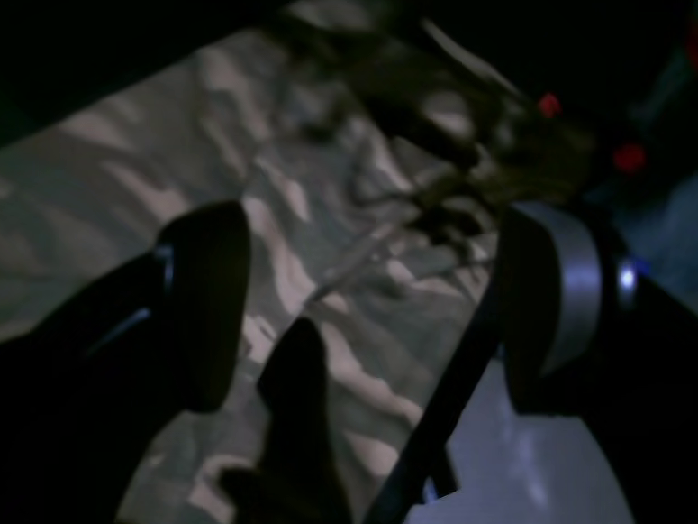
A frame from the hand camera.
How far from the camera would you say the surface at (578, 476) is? I'd say 23.0 centimeters.
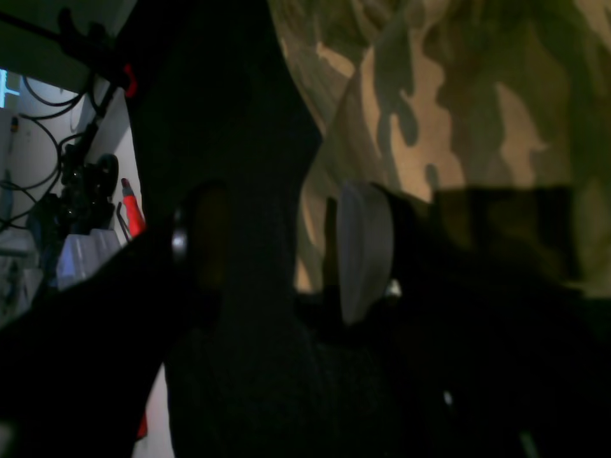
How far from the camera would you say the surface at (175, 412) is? I'd say 34.6 centimeters.
